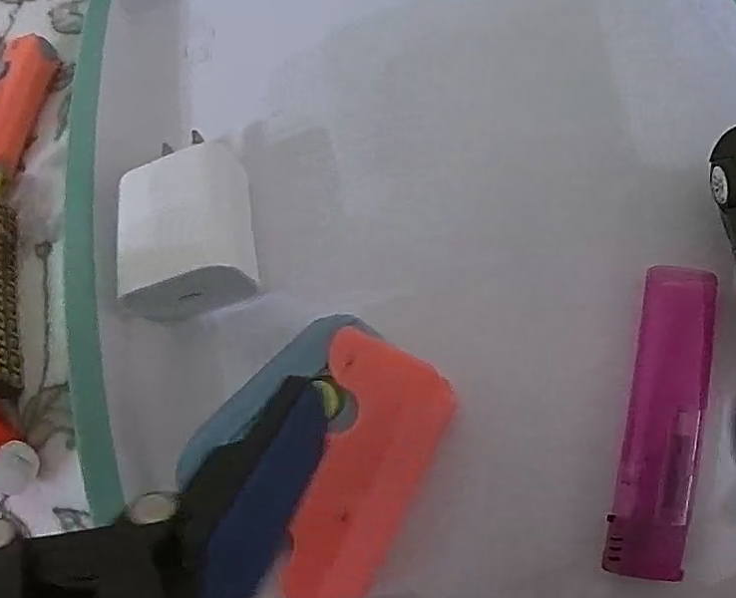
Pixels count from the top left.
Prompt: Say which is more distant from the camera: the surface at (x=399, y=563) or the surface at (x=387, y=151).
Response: the surface at (x=387, y=151)

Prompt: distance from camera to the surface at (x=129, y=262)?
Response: 171 mm

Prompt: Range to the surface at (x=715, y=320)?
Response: 144 mm

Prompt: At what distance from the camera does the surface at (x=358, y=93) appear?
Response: 199 mm

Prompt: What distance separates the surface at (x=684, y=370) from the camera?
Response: 134 mm

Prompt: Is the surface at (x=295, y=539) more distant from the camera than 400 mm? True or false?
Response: false

